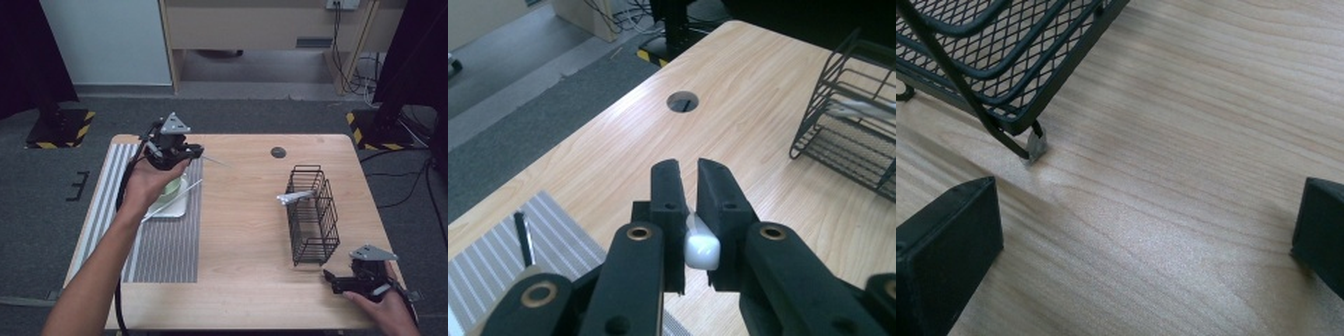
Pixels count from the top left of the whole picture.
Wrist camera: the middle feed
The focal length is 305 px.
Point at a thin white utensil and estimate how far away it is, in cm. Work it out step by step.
Position in the image: (701, 245)
Edges: (700, 269), (704, 222)
Span in the image = √((704 − 700)² + (269 − 222)²) = 47 px
True span ≈ 1.3 cm
Depth = focal length × true span ÷ span in the image = 305 × 1.3 ÷ 47 = 8.4 cm
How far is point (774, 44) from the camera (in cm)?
54.1
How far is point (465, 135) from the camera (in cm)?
135.6
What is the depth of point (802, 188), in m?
0.361
